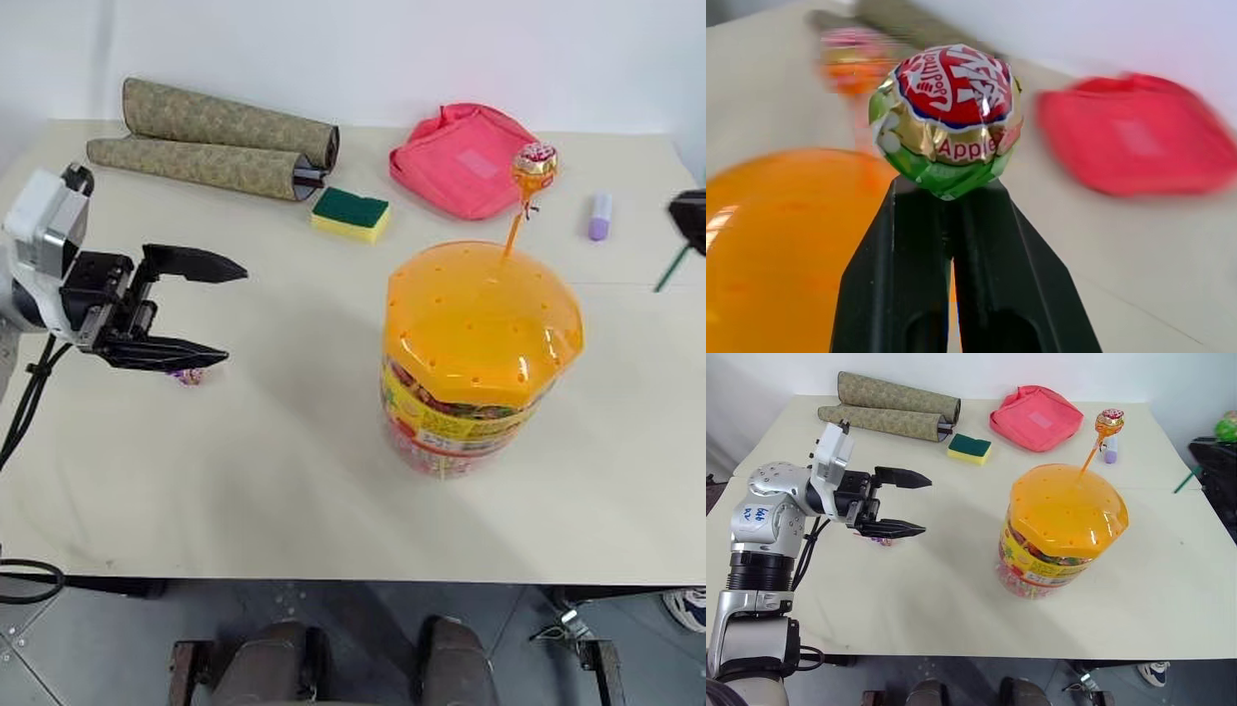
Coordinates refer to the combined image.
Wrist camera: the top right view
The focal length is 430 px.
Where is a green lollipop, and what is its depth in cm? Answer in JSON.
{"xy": [946, 118], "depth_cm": 6.8}
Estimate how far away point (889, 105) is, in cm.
7.4
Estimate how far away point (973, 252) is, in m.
0.065
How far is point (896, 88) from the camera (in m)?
0.075
